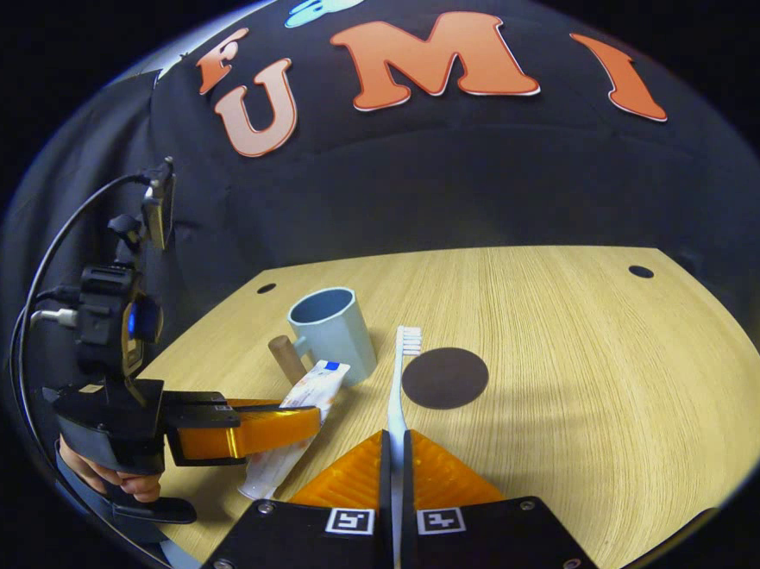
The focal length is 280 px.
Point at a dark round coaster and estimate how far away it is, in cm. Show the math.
Pixel: (445, 378)
Endpoints: (402, 378), (488, 378)
Span in pixels = 488 - 402 = 86 px
Real span: about 9.2 cm
Depth = focal length * real span / span in pixels = 280 * 9.2 / 86 = 30.0 cm
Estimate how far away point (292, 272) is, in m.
0.703
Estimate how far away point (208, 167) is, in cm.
57.6
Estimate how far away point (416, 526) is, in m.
0.061
